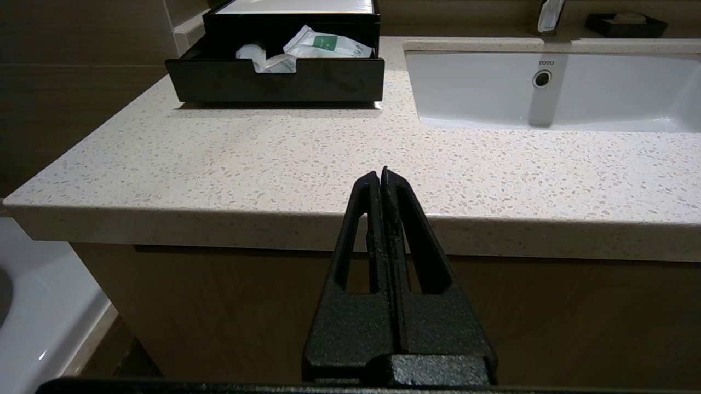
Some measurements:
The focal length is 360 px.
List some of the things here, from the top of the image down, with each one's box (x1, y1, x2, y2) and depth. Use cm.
black drawer box: [165, 0, 384, 103], 35.0 cm
soap bar: [605, 13, 646, 24], 61.5 cm
black soap dish: [585, 14, 668, 38], 61.0 cm
white plastic packet: [283, 25, 373, 58], 40.7 cm
white plastic packet: [236, 44, 296, 73], 38.2 cm
white sink: [406, 52, 701, 132], 62.1 cm
white bathtub: [0, 217, 109, 394], 44.7 cm

